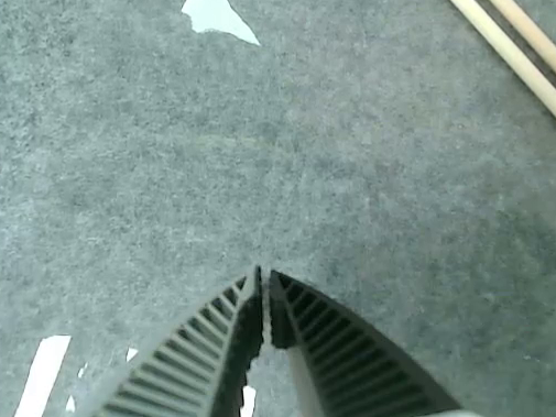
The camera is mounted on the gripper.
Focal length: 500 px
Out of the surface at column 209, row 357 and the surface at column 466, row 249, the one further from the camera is the surface at column 466, row 249.
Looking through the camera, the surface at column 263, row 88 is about 18.7 cm away.
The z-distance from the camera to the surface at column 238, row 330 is 10.7 cm.
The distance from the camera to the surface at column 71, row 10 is 20.1 cm.
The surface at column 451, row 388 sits 16.6 cm from the camera.
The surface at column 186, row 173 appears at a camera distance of 18.6 cm.
